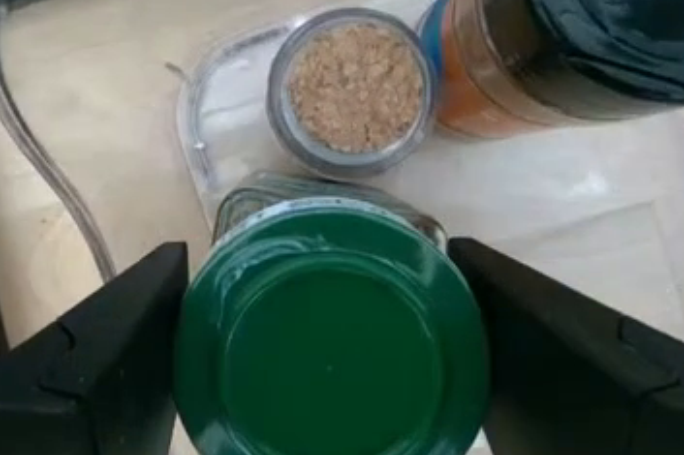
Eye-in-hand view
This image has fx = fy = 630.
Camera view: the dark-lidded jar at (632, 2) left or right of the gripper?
right

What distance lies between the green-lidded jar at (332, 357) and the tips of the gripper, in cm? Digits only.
3.0

